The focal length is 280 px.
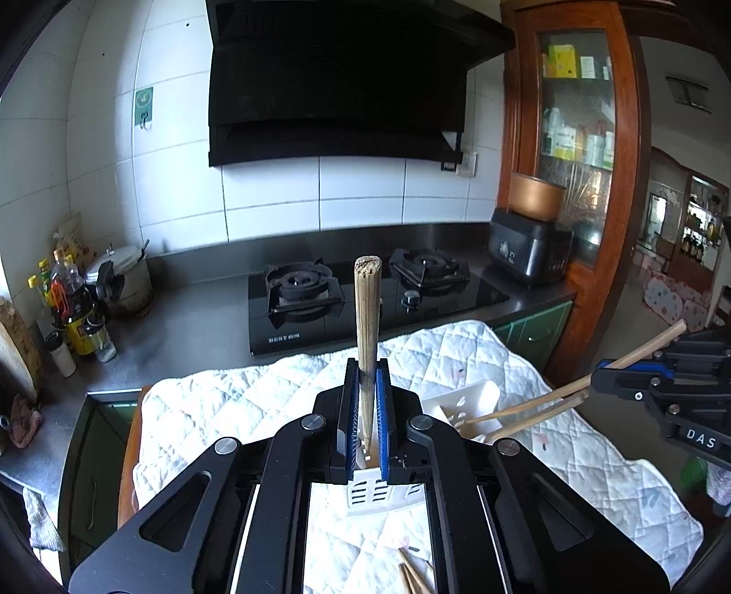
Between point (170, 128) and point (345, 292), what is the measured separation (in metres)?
0.800

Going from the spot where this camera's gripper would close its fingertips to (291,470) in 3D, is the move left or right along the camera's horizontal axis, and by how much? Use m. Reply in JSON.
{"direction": "left", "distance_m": 0.018}

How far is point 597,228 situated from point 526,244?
0.382 meters

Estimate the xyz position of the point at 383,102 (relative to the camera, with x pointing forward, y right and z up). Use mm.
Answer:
(761, 46, 625)

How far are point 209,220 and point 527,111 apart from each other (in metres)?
1.372

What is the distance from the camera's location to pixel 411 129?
0.866 meters

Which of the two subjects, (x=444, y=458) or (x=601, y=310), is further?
(x=601, y=310)

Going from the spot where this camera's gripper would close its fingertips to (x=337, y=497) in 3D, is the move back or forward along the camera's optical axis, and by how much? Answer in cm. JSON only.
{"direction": "forward", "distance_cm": 11.5}

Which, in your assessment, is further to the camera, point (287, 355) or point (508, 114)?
point (508, 114)

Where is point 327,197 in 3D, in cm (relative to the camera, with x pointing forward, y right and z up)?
(94.4, -14.4, 34.5)

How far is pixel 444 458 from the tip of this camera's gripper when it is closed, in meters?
0.073

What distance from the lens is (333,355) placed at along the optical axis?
549 millimetres

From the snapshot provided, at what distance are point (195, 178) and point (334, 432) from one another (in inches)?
37.64

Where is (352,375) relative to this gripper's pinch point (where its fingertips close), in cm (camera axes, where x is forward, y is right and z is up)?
(-2.6, -0.6, 0.4)

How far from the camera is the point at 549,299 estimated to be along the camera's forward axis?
2.704ft

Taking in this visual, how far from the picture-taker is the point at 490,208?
1.225 m

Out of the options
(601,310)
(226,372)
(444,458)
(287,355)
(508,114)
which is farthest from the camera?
(508,114)

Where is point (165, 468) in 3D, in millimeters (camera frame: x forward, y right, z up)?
(268, -293, -249)

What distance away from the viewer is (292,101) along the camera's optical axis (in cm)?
66.5

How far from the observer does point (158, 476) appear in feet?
0.821

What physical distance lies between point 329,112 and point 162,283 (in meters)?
0.794

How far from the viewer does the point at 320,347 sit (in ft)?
1.952

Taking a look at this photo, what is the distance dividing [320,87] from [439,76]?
43.3 centimetres

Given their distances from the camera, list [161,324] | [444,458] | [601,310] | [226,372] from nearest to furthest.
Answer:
[444,458]
[226,372]
[161,324]
[601,310]

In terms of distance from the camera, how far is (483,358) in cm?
53.1

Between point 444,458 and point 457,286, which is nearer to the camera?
point 444,458

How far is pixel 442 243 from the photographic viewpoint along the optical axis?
1.176 meters
